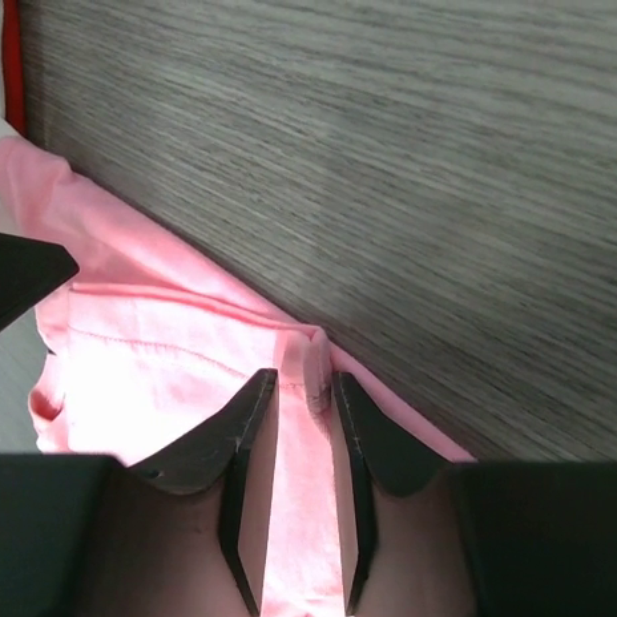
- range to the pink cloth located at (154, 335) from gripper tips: 7.1 cm
